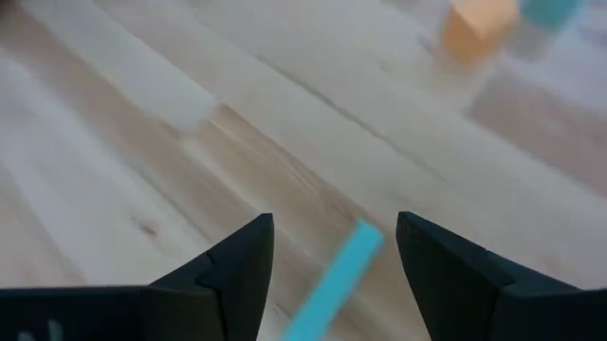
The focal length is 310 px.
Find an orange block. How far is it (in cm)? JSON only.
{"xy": [481, 19], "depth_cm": 18.3}
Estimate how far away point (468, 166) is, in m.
0.190
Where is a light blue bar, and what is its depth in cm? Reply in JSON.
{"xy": [315, 316], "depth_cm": 15.3}
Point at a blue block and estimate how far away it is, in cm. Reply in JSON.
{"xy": [546, 13], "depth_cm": 20.0}
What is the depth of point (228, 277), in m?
0.064
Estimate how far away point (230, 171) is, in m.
0.215
